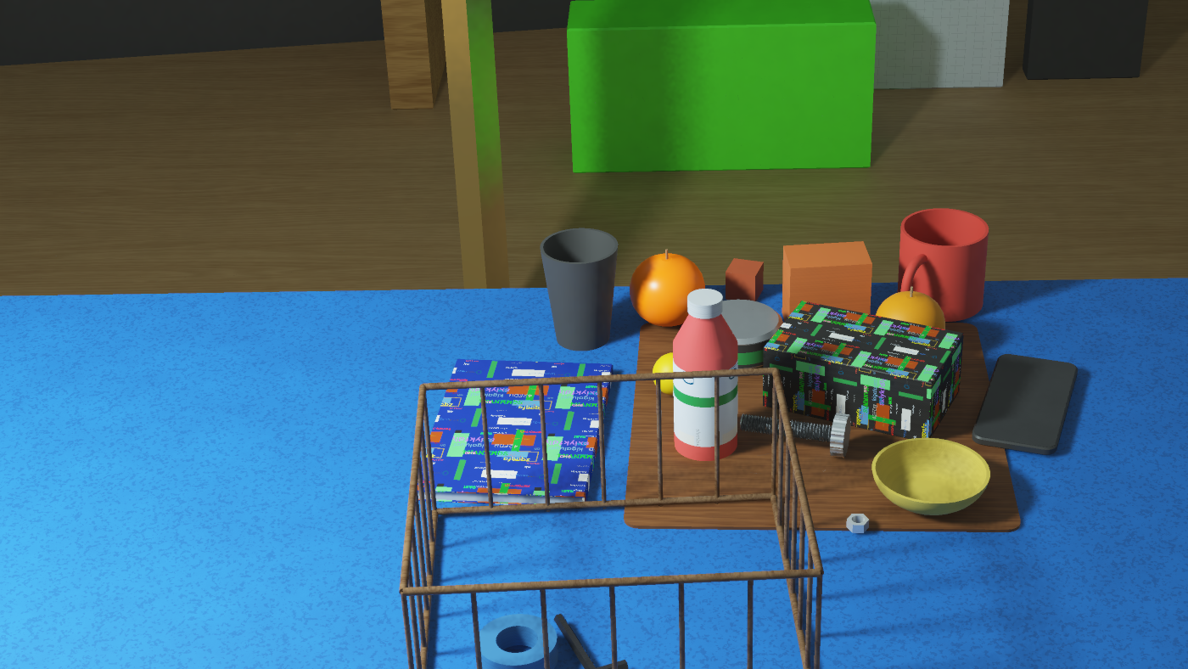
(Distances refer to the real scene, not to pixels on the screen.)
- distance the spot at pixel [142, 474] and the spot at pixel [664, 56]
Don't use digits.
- two hundred thirty centimetres
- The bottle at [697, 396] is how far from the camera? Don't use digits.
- one hundred sixty-one centimetres
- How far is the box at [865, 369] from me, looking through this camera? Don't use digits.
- one hundred sixty-five centimetres
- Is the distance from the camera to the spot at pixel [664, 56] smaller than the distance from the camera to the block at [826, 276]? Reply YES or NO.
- NO
